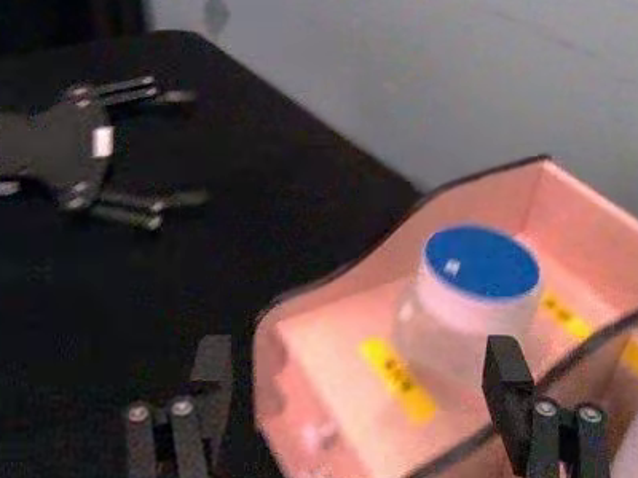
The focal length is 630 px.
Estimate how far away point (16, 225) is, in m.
0.497
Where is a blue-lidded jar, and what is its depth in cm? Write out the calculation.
Pixel: (477, 287)
Edge pixels: (413, 281), (526, 329)
Apparent size = sqrt((526 - 413)**2 + (329 - 281)**2) = 123 px
Real size ~ 5.0 cm
Distance = focal length * real size / apparent size = 630 * 5.0 / 123 = 25.6 cm
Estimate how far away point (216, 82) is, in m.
0.739
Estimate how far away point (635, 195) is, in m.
0.406
